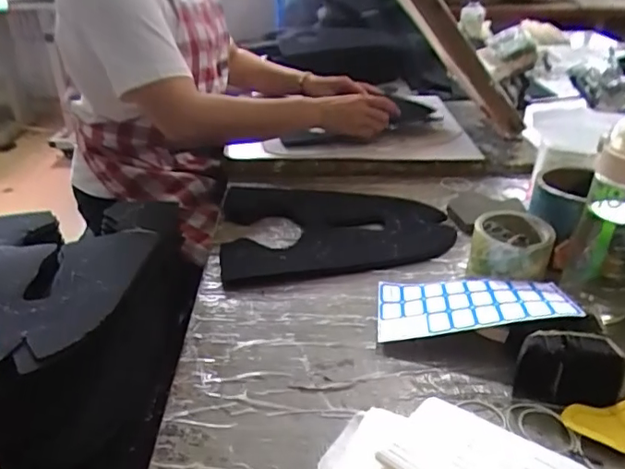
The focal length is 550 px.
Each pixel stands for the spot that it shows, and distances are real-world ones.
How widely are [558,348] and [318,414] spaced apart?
8.78 inches

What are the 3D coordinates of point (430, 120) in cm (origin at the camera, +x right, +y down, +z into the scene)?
(22.0, -21.3, 102.5)

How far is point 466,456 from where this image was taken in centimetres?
40.8

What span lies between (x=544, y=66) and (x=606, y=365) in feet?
3.766

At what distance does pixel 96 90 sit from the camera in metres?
0.851

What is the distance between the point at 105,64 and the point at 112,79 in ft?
0.074

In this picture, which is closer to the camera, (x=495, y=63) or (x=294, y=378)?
(x=294, y=378)

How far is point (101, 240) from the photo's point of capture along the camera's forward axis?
2.119 feet

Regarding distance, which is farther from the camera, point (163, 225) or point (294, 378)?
point (163, 225)

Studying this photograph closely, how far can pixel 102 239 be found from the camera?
2.117 ft

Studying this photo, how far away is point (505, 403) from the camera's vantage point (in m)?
0.506

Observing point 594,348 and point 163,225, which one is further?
point 163,225

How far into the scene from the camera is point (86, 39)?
79.3 centimetres

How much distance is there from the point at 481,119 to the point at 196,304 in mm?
753

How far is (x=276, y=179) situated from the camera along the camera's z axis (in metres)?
0.891

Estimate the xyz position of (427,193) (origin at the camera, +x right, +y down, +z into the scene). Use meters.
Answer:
(0.177, -0.063, 0.845)

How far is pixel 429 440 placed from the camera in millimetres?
423

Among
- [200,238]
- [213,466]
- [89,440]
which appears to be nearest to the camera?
[213,466]

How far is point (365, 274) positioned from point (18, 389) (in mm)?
386

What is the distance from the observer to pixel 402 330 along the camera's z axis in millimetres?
570

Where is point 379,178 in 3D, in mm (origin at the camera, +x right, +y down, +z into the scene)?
(112, -93, 911)

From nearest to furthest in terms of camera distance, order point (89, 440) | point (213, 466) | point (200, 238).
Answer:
point (213, 466), point (89, 440), point (200, 238)

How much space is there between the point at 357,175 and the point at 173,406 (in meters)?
0.527
